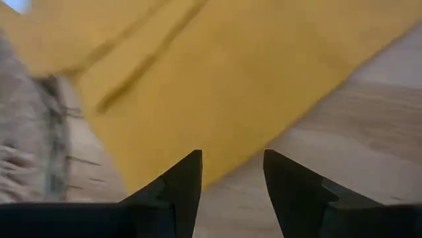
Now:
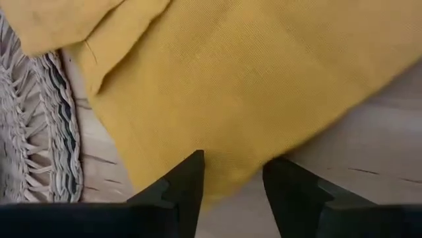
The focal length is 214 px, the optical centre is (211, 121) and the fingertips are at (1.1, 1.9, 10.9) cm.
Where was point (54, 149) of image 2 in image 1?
[39, 152]
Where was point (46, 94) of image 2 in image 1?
[36, 103]
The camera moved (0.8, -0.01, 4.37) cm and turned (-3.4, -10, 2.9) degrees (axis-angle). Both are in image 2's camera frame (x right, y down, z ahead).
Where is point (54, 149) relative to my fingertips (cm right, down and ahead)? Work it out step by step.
Same point in image 1: (39, 152)
Lens distortion: small
Without the rotation = (39, 152) rotated by (3.4, 10, -2.9) degrees = (96, 143)
Shift in x = 96 - 54 = 42 px
Pixels from centre = 96 - 211 = -115 px
Depth = (focal length * move right - pixels from centre * move ahead) / shift = (214 * 0.8 - (-115) * 4.37) / 42 = (171.2 - (-502.55)) / 42 = 673.75 / 42 = 16.0 cm
Right of the camera ≈ -11.9 cm
Down from the camera ≈ 2.1 cm
Offset = (right, down, depth) - fingertips = (-11.9, 2.1, 16.0) - (1.1, 1.9, 10.9) = (-13.0, 0.2, 5.1) cm
If I closed now, would that point be between the fingertips? no
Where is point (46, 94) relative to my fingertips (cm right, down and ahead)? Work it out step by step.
Same point in image 1: (36, 103)
Lens distortion: small
Without the rotation = (36, 103) rotated by (3.4, 10, -2.9) degrees = (89, 100)
Shift in x = 89 - 46 = 43 px
Pixels from centre = 89 - 211 = -122 px
Depth = (focal length * move right - pixels from centre * move ahead) / shift = (214 * 0.8 - (-122) * 4.37) / 43 = (171.2 - (-533.14)) / 43 = 704.34 / 43 = 16.4 cm
Right of the camera ≈ -12.8 cm
Down from the camera ≈ -2.1 cm
Offset = (right, down, depth) - fingertips = (-12.8, -2.1, 16.4) - (1.1, 1.9, 10.9) = (-13.9, -4.0, 5.5) cm
If I closed now, would that point be between the fingertips? no
